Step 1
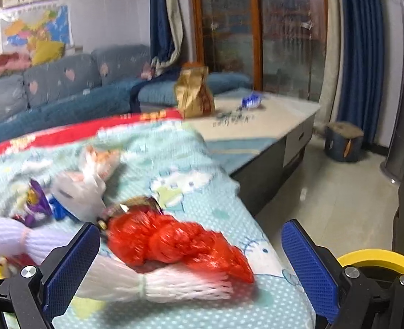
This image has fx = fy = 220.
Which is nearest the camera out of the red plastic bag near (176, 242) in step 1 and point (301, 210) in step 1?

red plastic bag near (176, 242) in step 1

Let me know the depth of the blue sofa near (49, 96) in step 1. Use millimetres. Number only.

2008

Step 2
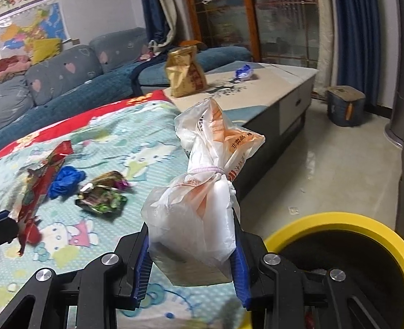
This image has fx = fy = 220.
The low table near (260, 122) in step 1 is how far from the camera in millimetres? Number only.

1043

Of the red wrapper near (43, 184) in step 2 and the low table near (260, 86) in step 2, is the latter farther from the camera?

Yes.

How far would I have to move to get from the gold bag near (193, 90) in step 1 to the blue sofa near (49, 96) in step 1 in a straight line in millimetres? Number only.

1961

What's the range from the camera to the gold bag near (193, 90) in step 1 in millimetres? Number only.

1042

